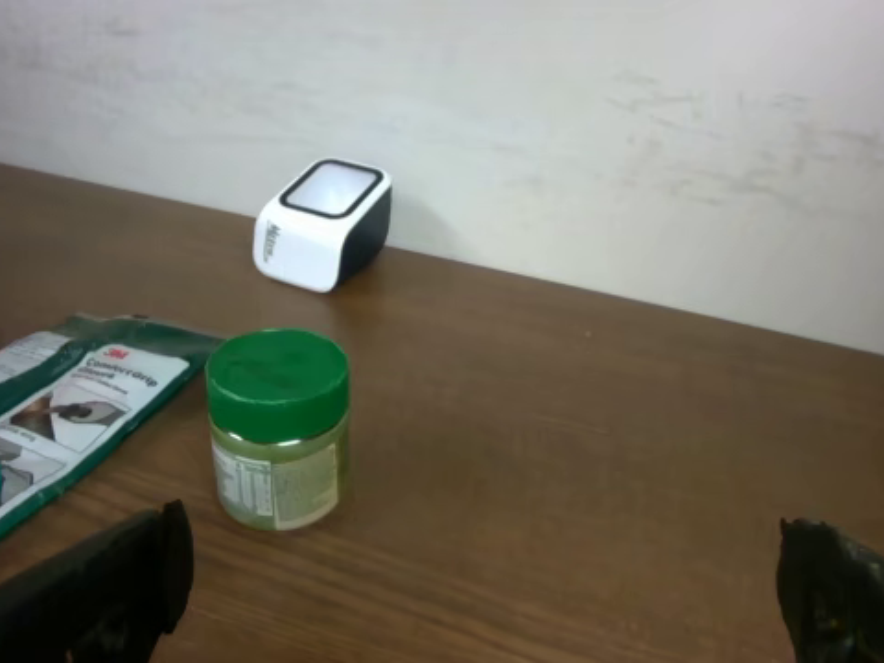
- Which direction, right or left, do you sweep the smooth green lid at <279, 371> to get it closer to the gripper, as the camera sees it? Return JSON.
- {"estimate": "right"}
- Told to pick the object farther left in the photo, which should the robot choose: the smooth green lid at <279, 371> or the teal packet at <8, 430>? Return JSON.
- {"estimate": "the teal packet"}
